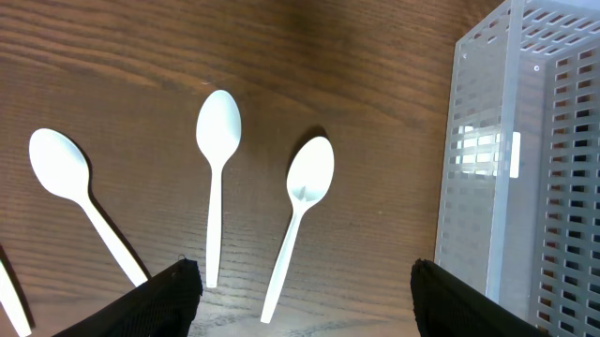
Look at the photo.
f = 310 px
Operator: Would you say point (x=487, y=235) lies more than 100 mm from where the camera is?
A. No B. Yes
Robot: B
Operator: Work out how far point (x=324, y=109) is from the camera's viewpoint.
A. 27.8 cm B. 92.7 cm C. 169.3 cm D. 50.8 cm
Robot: A
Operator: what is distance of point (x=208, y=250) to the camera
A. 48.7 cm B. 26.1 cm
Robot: B
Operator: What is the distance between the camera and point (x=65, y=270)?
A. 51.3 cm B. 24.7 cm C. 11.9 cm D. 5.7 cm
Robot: B
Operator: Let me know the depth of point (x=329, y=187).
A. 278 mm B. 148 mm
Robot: A
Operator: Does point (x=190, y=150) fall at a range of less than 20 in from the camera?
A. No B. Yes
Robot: B
